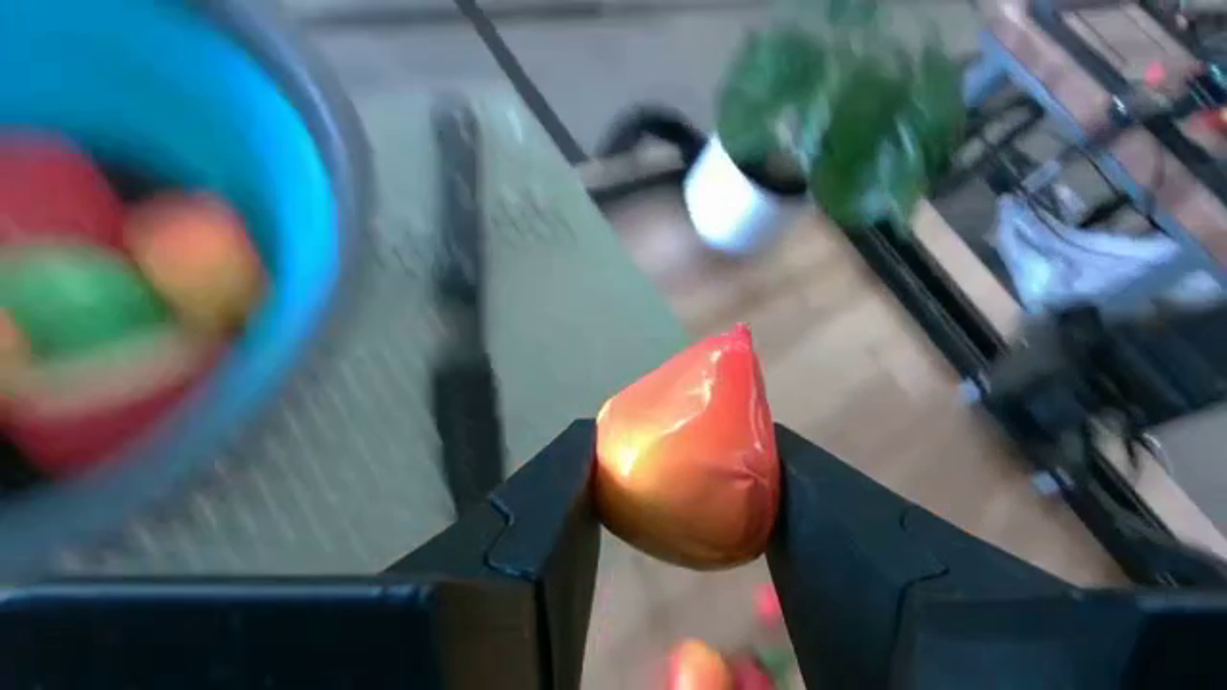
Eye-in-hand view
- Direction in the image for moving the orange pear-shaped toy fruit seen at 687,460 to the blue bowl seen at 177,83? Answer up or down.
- up
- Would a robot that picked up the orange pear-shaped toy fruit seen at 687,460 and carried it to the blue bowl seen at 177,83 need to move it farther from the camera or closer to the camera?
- farther
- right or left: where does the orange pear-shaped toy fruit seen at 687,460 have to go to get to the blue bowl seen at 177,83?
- left
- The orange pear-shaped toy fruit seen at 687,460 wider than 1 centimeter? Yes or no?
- yes
